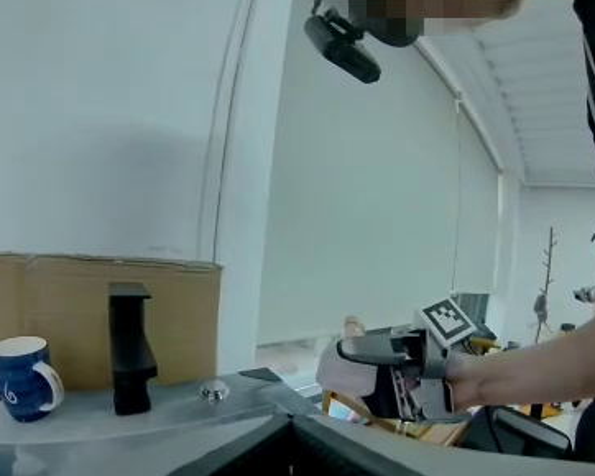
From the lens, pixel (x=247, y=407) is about 300 millimeters away.
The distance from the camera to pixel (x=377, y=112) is 1206 millimeters.
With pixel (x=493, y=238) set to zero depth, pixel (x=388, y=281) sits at -1719 millimeters.
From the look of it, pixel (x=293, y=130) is 846 millimeters from the camera.
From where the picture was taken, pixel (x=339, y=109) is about 1017 millimeters away.
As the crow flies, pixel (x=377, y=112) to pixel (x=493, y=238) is 2894 millimeters.
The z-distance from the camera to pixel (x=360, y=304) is 1061 millimeters.
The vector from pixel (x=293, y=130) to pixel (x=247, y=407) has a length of 825 millimeters.
